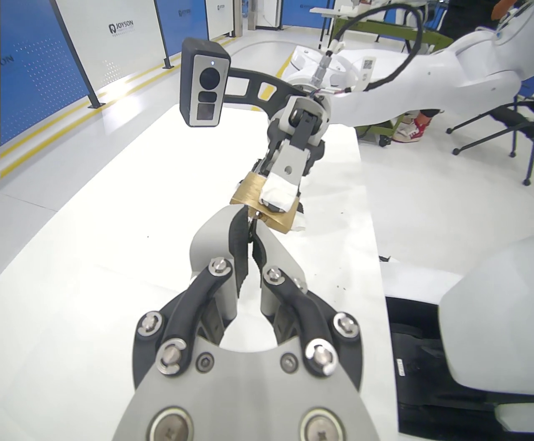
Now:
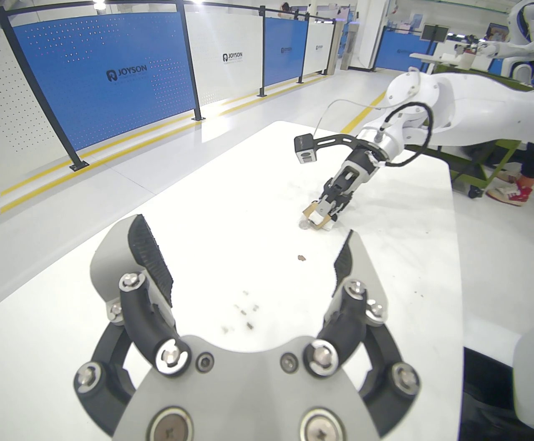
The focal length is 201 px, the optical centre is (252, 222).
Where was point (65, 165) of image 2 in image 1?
out of view
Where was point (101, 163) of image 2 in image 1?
out of view
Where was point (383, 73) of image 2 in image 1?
[290, 31]
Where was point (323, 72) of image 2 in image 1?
[230, 34]
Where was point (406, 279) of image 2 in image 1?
[329, 273]
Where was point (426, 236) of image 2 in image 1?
[343, 217]
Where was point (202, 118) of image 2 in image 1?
[102, 104]
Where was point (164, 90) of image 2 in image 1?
[44, 80]
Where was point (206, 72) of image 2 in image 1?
[92, 49]
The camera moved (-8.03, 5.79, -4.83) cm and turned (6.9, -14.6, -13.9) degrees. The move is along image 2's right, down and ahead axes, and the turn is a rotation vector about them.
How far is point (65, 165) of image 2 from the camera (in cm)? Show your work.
Same point in image 1: out of view, so can't triangulate
Depth ≈ 164.6 cm
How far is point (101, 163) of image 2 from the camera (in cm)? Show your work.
Same point in image 1: out of view, so can't triangulate
Depth ≈ 174.7 cm
